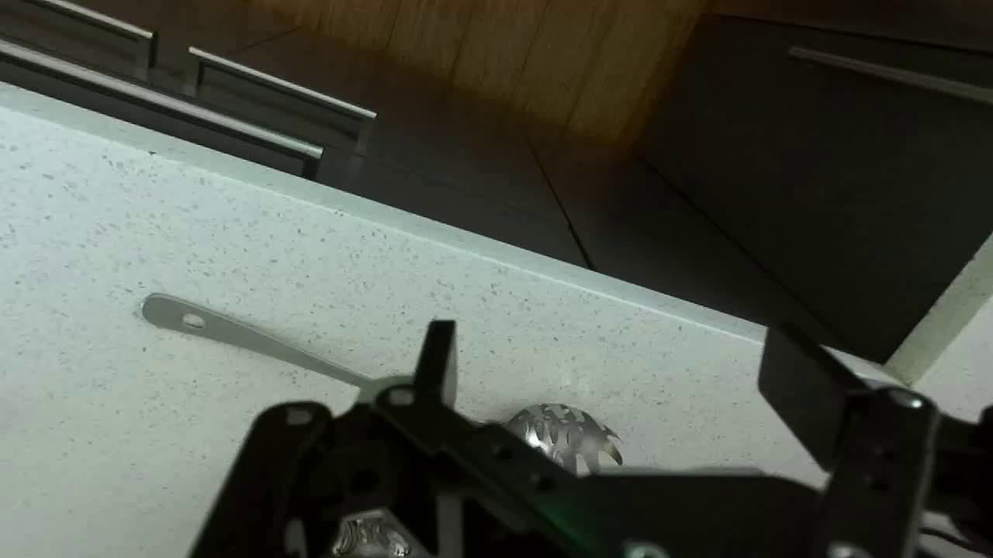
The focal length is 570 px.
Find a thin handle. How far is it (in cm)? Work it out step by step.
Pixel: (171, 312)
Edges: (144, 304), (362, 375)
Apparent size = sqrt((362 - 144)**2 + (375 - 304)**2) = 229 px
Actual size ~ 15.0 cm
Depth = focal length * actual size / apparent size = 570 * 15.0 / 229 = 37.3 cm
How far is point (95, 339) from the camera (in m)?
0.386
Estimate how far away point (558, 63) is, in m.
1.172
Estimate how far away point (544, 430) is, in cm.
41.6
